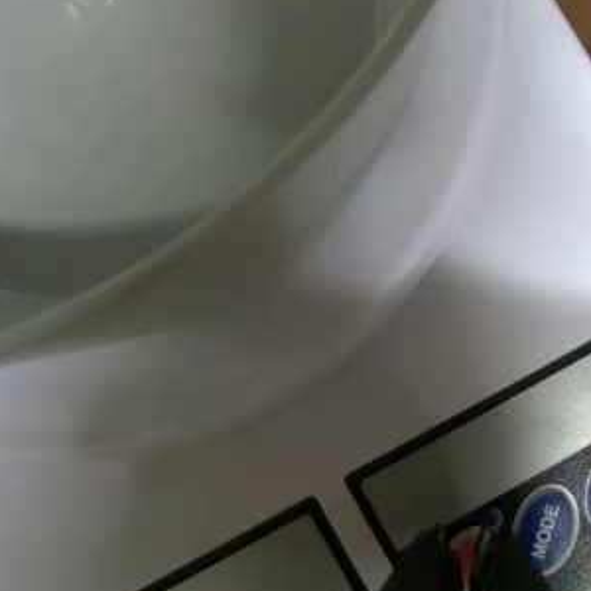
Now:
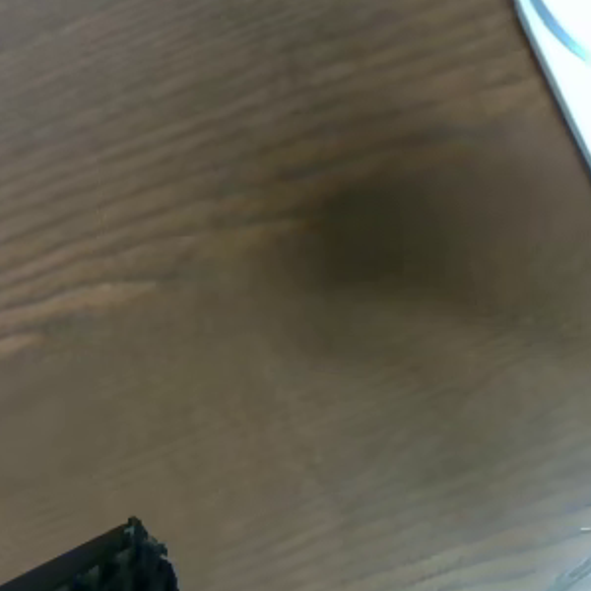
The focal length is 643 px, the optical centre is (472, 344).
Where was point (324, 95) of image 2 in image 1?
out of view
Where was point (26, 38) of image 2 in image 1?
out of view
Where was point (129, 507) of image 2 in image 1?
out of view
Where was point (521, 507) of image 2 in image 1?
out of view
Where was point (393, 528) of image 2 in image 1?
out of view
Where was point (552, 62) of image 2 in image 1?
out of view
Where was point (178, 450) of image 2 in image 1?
out of view
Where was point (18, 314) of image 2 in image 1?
out of view
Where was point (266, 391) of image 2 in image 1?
out of view
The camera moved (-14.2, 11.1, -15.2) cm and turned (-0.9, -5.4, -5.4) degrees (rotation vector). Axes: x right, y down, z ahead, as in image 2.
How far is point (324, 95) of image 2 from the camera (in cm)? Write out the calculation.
In image 1: out of view, so can't triangulate
Depth by eye ≈ 29.7 cm
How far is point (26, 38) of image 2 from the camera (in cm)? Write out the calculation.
In image 1: out of view, so can't triangulate
Depth by eye ≈ 31.0 cm
